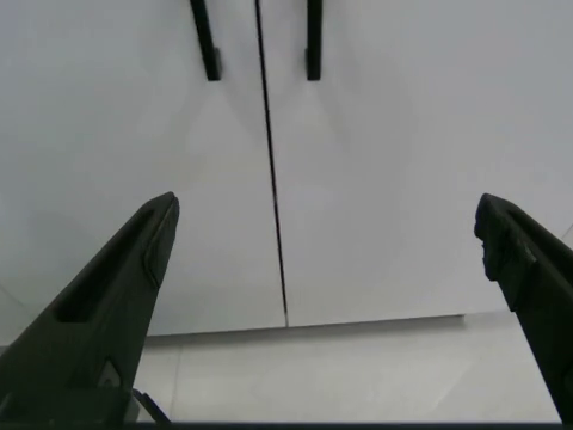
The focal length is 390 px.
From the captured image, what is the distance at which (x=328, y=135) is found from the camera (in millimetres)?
374

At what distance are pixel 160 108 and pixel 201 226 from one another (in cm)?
15.7

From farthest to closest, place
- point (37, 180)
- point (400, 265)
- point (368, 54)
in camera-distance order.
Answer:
1. point (400, 265)
2. point (37, 180)
3. point (368, 54)

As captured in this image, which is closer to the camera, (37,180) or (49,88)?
(49,88)

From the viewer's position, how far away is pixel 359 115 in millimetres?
359

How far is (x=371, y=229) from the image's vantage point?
480 mm

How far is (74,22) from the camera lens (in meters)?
0.291

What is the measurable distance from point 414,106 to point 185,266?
0.345 m

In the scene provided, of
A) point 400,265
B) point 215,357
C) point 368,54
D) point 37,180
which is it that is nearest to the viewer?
point 368,54

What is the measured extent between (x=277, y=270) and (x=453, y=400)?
1.215ft

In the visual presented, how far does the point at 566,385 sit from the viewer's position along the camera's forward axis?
0.079 metres

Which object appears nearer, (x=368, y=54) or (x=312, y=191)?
(x=368, y=54)

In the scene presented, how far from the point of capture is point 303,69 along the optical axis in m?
0.324

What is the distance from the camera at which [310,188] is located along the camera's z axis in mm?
422

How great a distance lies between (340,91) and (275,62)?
6.3 centimetres

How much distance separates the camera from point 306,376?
65.0 cm

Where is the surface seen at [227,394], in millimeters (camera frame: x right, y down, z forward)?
(-97, 295, 643)

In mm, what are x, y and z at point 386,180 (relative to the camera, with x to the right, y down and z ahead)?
(108, -37, 421)

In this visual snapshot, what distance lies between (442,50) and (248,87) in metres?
0.165

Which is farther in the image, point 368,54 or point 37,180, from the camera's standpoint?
point 37,180

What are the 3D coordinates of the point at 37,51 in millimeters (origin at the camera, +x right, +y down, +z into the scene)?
(-193, -127, 308)

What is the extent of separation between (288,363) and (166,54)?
0.528 metres

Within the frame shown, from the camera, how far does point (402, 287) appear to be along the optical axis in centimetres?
58.2
